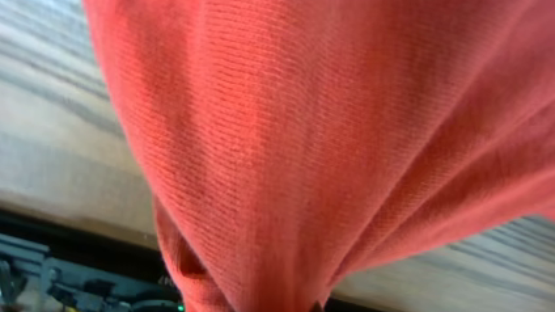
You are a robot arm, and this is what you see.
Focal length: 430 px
camera-to-spot at <259, 278> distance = 0.094 m.
closer: the spot at <525, 155> or the spot at <127, 269> = The spot at <525, 155>.
point-to-point distance the spot at <127, 269>–the spot at <114, 265> = 0.009 m.
the spot at <29, 121> depth value = 0.231 m.
camera-nearest of the spot at <426, 265> and the spot at <509, 180> = The spot at <509, 180>.
